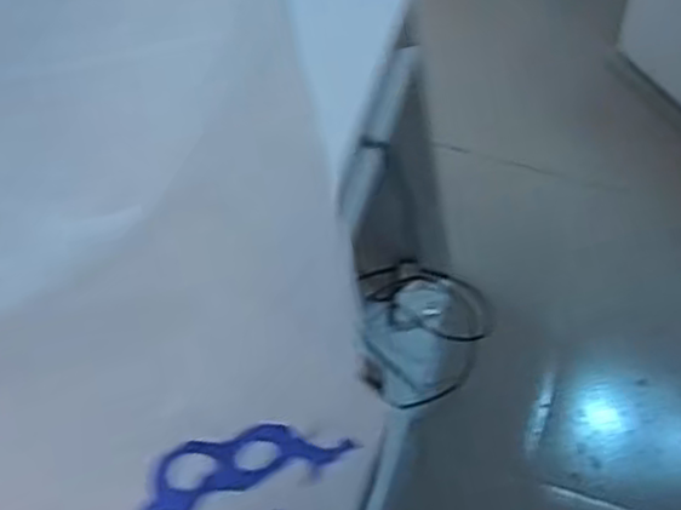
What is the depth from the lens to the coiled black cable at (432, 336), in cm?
129.8
